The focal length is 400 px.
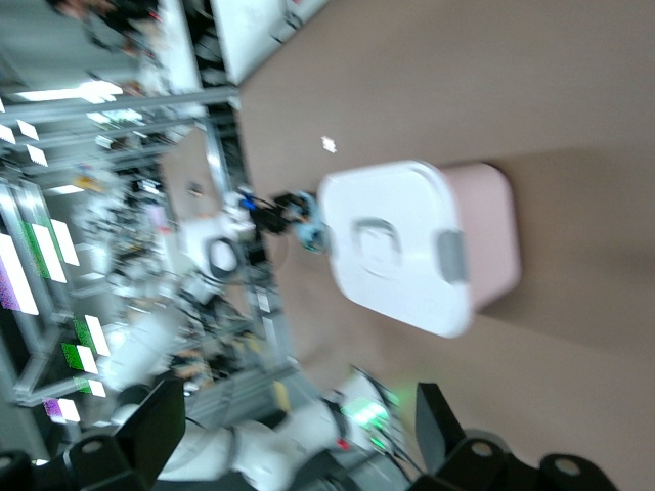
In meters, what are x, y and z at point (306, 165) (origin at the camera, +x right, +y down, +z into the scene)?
(-0.066, -0.230, 1.112)

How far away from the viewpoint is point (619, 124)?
0.415 metres

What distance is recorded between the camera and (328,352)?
1341 mm

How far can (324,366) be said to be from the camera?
1.407 meters

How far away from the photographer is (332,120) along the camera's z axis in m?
0.931

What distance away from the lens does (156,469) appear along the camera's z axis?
4.94 inches

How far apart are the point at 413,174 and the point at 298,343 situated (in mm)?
1233

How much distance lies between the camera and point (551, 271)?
1.738 feet

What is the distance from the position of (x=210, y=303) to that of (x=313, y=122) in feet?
1.864

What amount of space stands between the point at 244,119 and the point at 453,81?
1054 mm

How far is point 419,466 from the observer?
99.2cm

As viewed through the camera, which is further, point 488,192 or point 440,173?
point 488,192

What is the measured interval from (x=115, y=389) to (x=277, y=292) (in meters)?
0.864

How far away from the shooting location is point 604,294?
475mm

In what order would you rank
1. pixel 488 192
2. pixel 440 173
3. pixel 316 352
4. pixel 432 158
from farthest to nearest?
pixel 316 352 → pixel 432 158 → pixel 488 192 → pixel 440 173

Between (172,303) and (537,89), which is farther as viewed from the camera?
(172,303)

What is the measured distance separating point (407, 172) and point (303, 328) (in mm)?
1101

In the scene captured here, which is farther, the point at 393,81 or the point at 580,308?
the point at 393,81

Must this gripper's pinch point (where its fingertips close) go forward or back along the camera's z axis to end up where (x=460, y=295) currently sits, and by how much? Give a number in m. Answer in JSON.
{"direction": "forward", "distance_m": 0.325}

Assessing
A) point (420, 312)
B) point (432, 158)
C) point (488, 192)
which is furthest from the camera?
point (432, 158)

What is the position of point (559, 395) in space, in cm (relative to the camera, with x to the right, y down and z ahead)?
(33.2, 21.5, 56.9)

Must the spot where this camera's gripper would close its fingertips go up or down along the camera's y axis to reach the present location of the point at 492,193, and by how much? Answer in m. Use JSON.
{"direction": "up", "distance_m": 0.131}

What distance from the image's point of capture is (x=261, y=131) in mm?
1355

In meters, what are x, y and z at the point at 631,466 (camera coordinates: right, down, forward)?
(0.384, 0.280, 0.501)

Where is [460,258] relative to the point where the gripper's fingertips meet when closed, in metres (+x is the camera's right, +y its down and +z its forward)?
(0.166, -0.046, 0.310)

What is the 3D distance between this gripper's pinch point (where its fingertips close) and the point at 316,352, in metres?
1.323

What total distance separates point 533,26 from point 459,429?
0.515 m
